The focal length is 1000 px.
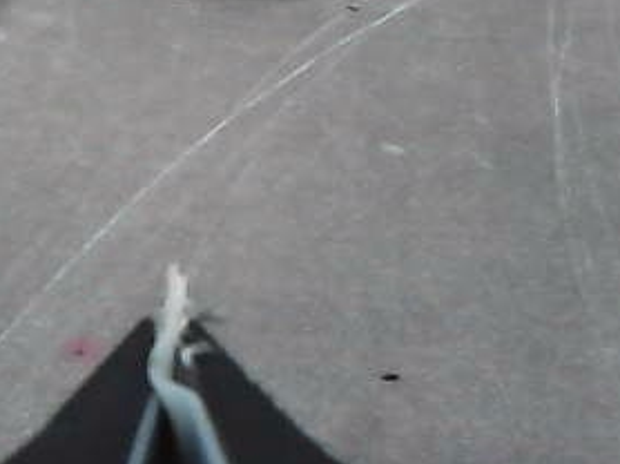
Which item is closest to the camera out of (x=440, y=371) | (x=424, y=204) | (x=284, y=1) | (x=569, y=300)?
(x=440, y=371)

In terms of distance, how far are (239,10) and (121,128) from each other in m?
0.12

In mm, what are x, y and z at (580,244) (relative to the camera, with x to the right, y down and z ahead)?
(88, 3, 349)

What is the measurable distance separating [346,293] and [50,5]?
0.24 meters

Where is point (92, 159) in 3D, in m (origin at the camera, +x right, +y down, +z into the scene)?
(-0.080, -0.027, 0.365)

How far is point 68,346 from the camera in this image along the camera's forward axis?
29.0 cm

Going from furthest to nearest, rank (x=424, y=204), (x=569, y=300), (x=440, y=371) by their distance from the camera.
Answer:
(x=424, y=204) → (x=569, y=300) → (x=440, y=371)

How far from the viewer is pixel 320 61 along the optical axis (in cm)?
43.8

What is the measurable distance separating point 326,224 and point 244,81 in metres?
0.10

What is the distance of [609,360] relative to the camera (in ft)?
1.00

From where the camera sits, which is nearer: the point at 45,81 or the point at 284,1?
the point at 45,81

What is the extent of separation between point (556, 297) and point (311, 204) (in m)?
0.09

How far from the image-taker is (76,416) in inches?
3.85

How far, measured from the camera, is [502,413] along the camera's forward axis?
0.29m

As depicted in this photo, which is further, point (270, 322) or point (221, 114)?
point (221, 114)

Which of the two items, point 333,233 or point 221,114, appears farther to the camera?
point 221,114

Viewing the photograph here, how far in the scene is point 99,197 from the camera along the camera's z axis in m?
0.35

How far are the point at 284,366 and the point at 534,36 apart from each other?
0.24 m

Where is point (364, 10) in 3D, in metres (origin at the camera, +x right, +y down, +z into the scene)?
(0.026, -0.106, 0.482)

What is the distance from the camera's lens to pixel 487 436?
27.9cm

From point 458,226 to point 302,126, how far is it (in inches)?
3.11

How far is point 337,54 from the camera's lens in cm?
44.5

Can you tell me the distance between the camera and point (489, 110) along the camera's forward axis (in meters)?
0.41
